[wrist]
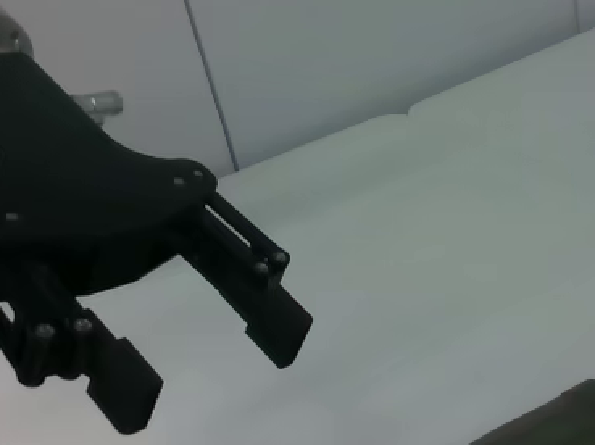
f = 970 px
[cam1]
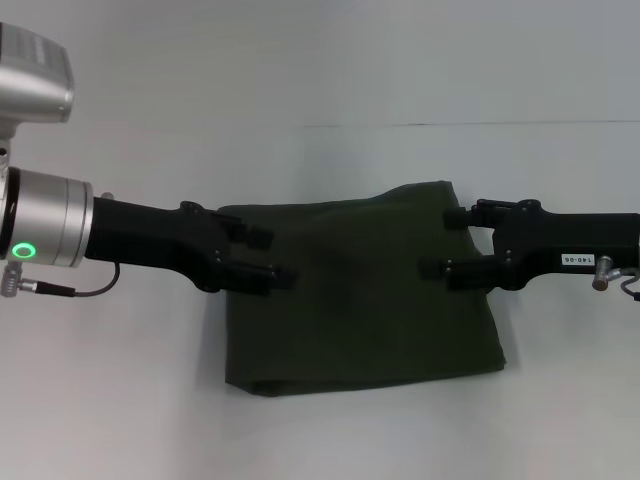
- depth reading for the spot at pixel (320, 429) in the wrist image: 49.1 centimetres
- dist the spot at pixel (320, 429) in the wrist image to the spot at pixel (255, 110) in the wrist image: 44.1 centimetres
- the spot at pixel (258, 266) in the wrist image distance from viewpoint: 35.0 centimetres
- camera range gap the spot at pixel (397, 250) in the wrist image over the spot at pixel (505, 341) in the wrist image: 12.7 centimetres
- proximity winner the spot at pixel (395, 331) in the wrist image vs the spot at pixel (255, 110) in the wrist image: the spot at pixel (395, 331) in the wrist image
